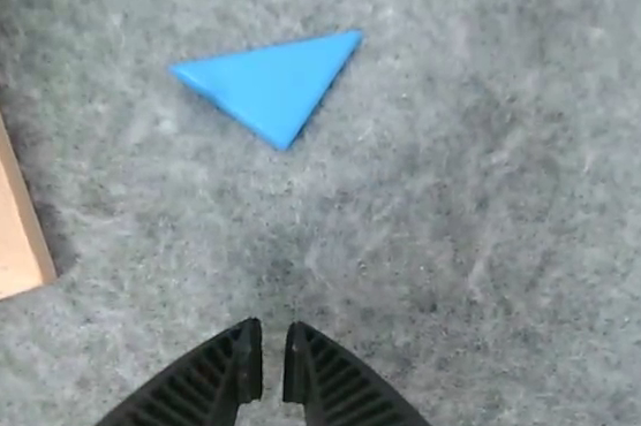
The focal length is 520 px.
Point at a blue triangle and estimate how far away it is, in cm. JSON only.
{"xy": [271, 82], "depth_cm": 13.0}
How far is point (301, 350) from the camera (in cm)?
11.8
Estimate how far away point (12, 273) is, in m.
0.124
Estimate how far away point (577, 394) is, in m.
0.151
